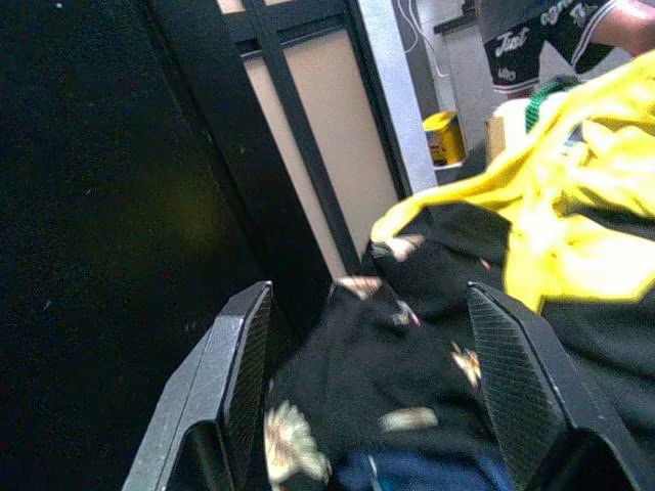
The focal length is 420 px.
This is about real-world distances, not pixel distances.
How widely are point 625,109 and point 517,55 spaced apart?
111.1cm

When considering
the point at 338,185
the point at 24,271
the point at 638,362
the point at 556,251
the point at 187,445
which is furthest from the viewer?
the point at 338,185

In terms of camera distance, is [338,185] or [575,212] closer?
[575,212]

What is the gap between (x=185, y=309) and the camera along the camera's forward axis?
452 mm

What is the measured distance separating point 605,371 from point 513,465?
0.178 m

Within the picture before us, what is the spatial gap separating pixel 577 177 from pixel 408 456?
0.225 meters

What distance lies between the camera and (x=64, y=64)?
36.6 cm

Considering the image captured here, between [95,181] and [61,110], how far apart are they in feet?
0.213

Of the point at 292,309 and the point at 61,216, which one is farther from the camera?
the point at 292,309

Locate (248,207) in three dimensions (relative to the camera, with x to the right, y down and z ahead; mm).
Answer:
(-95, -43, 523)

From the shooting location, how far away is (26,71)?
34.3cm

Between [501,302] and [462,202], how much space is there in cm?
27.8

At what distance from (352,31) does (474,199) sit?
87.4cm

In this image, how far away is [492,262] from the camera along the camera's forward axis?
322mm

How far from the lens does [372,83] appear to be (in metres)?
1.127

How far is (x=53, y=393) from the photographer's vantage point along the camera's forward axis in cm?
35.6

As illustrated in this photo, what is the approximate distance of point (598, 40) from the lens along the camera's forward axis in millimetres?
1093

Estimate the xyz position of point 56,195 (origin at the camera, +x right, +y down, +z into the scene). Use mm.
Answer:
(-232, -39, 362)

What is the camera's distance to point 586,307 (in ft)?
0.776

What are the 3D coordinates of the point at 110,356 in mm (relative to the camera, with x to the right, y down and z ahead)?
(-202, 109, 393)

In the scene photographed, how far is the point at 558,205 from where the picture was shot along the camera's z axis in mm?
306

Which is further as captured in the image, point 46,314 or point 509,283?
point 46,314

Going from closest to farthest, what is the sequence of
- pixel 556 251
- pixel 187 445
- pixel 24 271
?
1. pixel 187 445
2. pixel 556 251
3. pixel 24 271
